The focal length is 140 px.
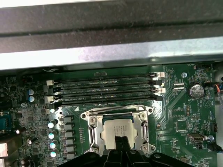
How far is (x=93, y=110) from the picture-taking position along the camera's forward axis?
0.194 meters

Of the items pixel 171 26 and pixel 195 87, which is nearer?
pixel 171 26

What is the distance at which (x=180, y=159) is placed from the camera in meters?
0.200

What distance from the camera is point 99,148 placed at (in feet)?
0.622

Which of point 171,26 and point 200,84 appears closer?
point 171,26

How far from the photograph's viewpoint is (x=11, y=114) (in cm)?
19.1

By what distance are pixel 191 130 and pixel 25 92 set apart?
0.243 metres

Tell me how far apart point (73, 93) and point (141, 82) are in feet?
0.310

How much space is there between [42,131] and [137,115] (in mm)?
135

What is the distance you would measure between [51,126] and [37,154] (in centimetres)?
5.0

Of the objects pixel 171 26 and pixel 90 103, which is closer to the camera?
pixel 171 26

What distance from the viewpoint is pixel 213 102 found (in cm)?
19.9

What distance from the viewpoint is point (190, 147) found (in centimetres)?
20.0

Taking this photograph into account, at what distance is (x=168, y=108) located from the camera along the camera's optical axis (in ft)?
0.645

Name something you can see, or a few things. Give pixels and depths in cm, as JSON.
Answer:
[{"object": "green motherboard", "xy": [181, 104], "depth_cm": 19.7}]

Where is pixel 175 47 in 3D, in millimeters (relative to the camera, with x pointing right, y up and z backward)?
(21, 12, -44)

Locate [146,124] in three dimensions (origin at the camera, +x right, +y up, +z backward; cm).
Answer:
(4.9, -5.4, -19.1)

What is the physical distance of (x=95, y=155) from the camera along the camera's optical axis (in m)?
0.102
